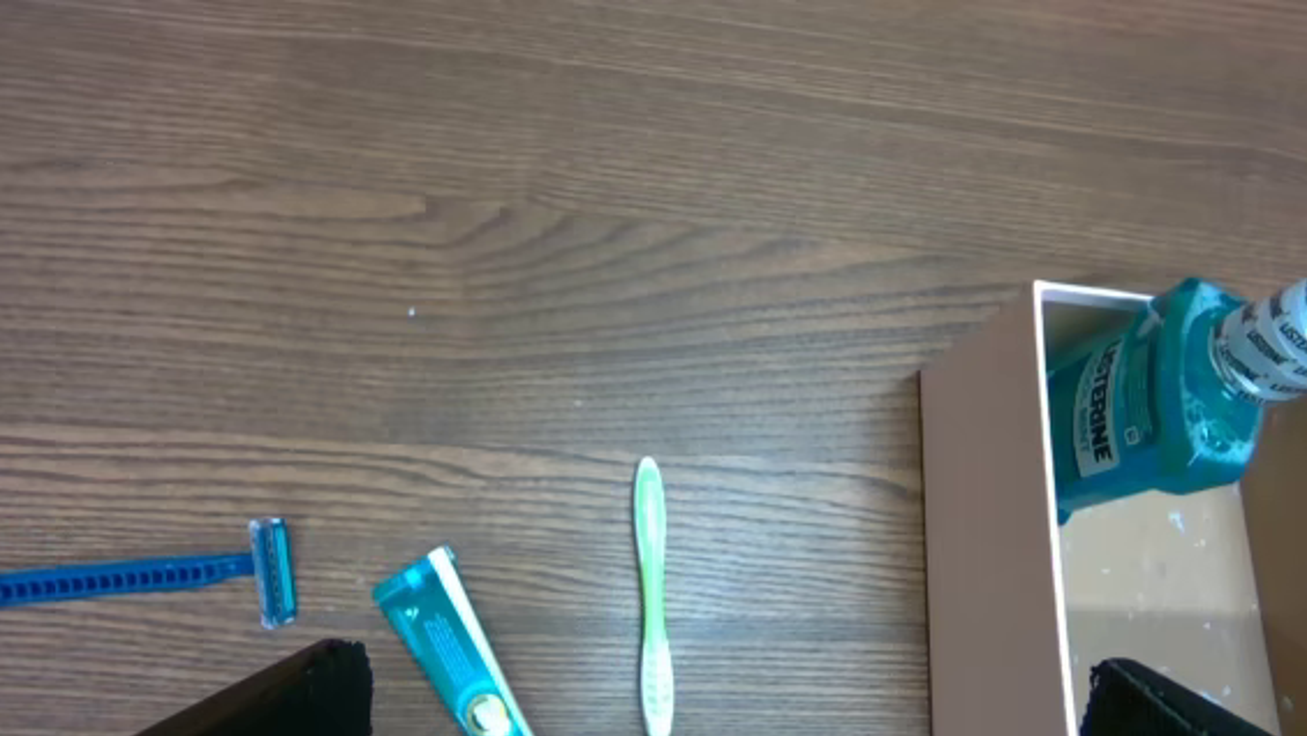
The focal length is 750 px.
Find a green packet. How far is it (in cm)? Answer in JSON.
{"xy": [422, 598], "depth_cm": 30.2}
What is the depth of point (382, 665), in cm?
30.0
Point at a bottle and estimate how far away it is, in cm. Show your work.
Pixel: (1162, 392)
Edges: (1152, 299), (1248, 460)
Apparent size = √((1248 − 1152)² + (460 − 299)²) = 187 px
Physical size ≈ 6.9 cm
Depth = focal length × physical size ÷ apparent size = 750 × 6.9 ÷ 187 = 27.7 cm
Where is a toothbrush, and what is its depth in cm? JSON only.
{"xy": [658, 679], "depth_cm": 30.9}
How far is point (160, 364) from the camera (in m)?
0.316
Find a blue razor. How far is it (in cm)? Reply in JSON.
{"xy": [179, 570], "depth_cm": 29.1}
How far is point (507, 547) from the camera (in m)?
0.322
